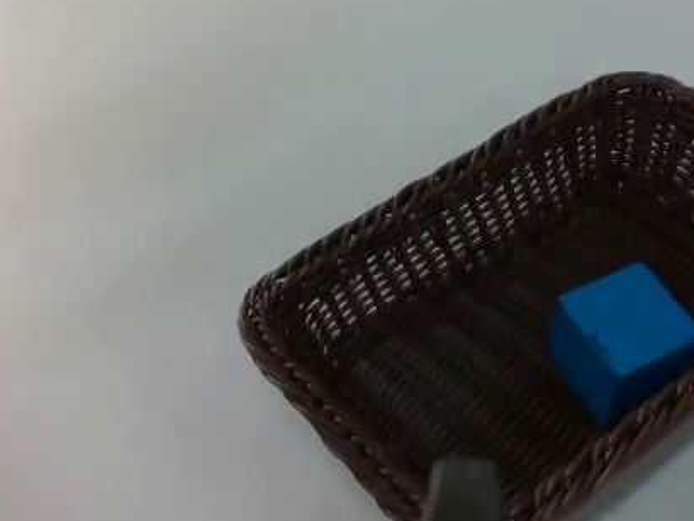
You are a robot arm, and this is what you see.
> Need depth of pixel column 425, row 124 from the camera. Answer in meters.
0.715 meters.
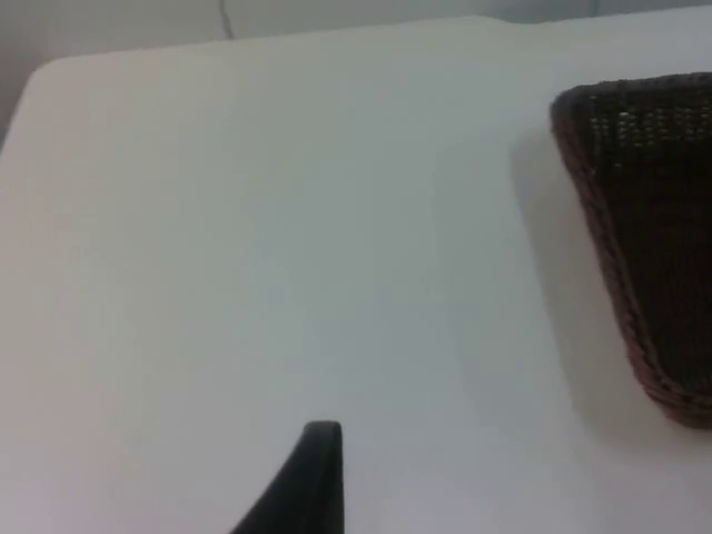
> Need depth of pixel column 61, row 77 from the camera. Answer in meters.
0.700 meters.
